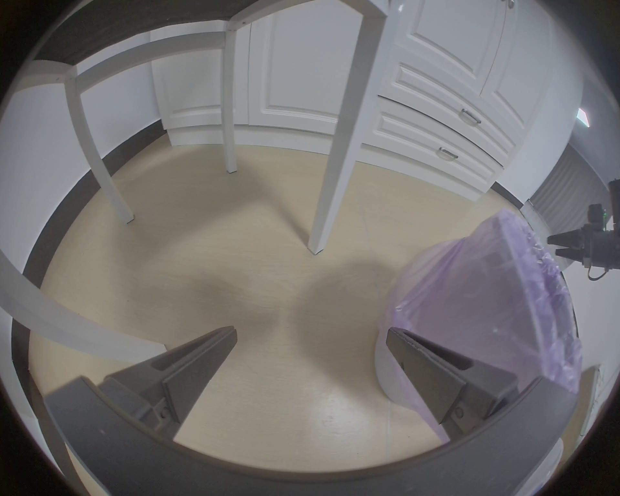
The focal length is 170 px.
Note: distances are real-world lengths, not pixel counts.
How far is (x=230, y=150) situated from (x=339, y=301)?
0.47 m

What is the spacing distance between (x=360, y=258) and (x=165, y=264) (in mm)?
400

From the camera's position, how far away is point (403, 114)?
436mm

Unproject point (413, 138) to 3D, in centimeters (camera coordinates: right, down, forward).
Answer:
(39.7, -42.2, 49.9)

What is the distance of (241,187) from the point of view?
1.389 feet

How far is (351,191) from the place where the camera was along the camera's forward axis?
488 mm

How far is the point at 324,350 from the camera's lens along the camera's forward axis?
23.4 cm

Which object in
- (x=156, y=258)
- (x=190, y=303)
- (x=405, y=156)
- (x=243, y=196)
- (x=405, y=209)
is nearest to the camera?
(x=190, y=303)

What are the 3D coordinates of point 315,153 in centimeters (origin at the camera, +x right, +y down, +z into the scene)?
(2.5, -37.7, 60.6)

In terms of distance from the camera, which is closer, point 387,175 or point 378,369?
point 378,369

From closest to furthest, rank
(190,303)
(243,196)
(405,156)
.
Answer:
(190,303) → (243,196) → (405,156)

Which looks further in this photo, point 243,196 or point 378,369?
point 243,196

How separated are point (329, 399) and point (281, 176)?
0.54m

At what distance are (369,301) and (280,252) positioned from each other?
0.633 ft

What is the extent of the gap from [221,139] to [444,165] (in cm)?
95.4

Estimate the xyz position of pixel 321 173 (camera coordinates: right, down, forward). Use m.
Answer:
(0.041, -0.248, 0.521)

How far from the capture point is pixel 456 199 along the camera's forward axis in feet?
2.08

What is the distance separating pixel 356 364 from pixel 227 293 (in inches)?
9.48

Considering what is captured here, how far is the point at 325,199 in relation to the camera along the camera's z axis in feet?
0.76

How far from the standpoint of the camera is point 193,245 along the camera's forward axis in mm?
301

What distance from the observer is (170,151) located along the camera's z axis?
0.52 m

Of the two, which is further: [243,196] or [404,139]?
[404,139]

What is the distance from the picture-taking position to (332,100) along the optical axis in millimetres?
434
